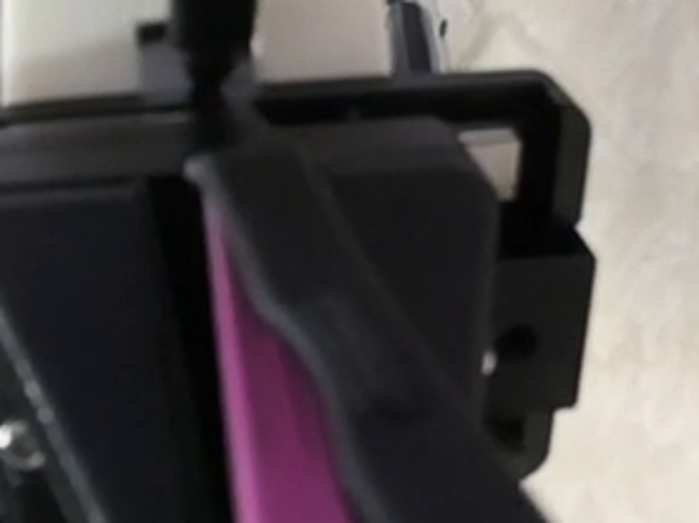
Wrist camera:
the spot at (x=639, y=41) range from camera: 36.6 cm
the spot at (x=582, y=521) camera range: 32.0 cm
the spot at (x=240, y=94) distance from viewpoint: 16.1 cm
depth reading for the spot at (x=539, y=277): 16.9 cm
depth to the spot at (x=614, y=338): 33.2 cm
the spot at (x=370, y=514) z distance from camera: 7.6 cm
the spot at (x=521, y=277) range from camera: 16.9 cm
